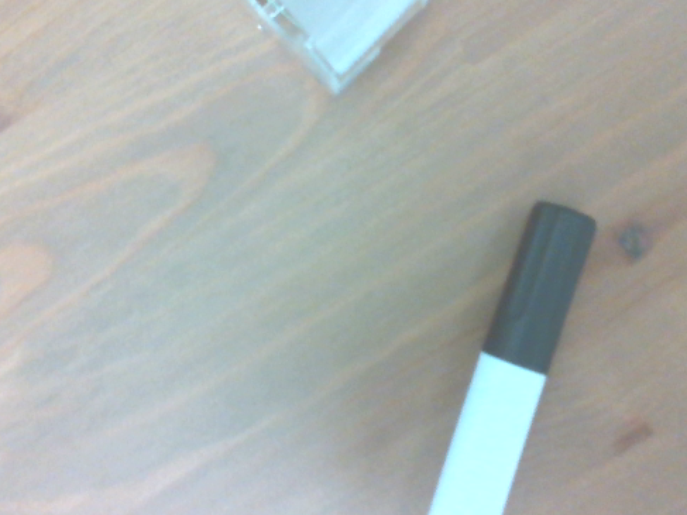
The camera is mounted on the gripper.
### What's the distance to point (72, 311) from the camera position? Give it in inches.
8.1

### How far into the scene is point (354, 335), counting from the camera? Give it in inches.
7.9

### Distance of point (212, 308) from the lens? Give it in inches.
8.0

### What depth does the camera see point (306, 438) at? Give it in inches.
7.9

